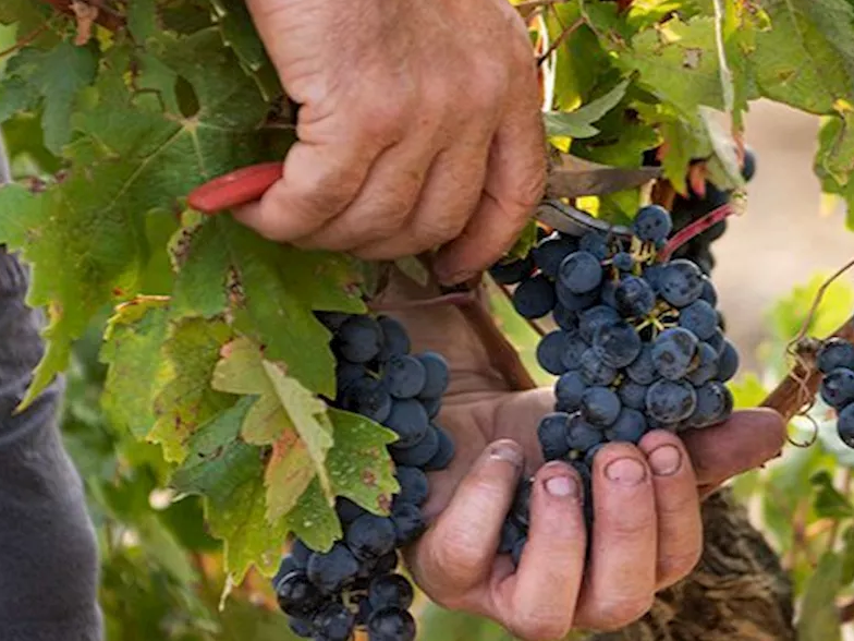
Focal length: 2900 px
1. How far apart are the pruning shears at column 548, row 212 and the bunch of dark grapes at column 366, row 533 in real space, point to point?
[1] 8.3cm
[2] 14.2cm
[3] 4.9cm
2
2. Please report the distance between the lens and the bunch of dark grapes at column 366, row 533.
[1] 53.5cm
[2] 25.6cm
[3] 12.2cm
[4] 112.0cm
4
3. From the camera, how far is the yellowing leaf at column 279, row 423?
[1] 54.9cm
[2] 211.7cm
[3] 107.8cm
3
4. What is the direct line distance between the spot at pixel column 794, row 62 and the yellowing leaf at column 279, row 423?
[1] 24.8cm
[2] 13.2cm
1
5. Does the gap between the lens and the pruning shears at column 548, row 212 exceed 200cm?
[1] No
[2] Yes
1
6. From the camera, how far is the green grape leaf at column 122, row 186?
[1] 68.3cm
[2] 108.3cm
2
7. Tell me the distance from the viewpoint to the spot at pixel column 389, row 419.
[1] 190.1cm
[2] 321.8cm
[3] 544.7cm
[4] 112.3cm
4
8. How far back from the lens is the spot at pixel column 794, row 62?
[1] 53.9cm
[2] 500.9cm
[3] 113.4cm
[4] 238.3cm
3
